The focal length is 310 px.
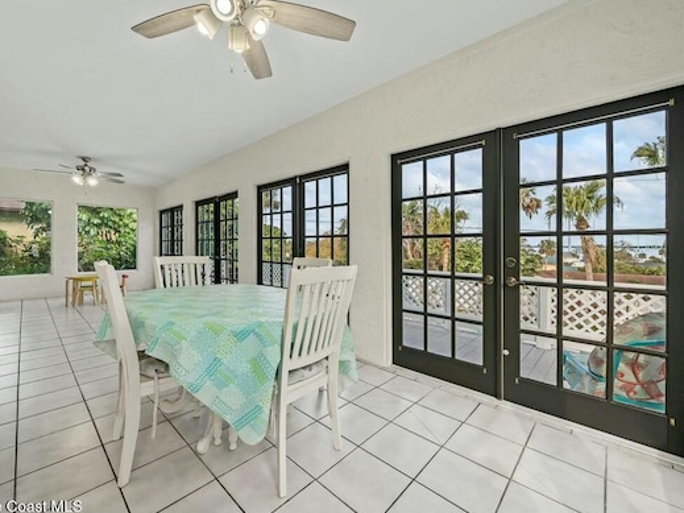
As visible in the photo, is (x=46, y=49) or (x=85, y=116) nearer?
(x=46, y=49)

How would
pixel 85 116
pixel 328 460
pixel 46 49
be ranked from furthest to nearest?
pixel 85 116 → pixel 46 49 → pixel 328 460

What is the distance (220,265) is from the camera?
536cm

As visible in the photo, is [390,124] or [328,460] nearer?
[328,460]

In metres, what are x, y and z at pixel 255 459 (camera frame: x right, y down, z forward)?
(-0.46, 1.06, 1.64)

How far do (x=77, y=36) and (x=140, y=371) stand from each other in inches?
90.2

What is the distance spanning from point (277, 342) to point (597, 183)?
2.03 metres

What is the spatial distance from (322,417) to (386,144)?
2.22 m

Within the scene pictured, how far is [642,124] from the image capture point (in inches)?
71.1

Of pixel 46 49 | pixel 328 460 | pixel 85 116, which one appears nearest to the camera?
pixel 328 460

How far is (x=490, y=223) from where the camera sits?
7.46 ft

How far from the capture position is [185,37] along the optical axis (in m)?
2.11

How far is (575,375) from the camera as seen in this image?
204cm

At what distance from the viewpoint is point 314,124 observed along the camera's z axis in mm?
3398

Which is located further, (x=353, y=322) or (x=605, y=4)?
(x=353, y=322)

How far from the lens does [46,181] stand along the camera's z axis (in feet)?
19.2

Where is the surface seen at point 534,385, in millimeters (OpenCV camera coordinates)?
(1252, 844, 2158)

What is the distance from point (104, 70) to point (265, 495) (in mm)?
3230

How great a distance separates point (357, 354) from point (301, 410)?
1041 mm

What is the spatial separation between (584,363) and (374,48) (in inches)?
98.8

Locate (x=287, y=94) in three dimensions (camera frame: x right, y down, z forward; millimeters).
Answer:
(-524, -1544, 2930)

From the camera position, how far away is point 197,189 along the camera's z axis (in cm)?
559

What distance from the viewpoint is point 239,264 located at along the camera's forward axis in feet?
15.1
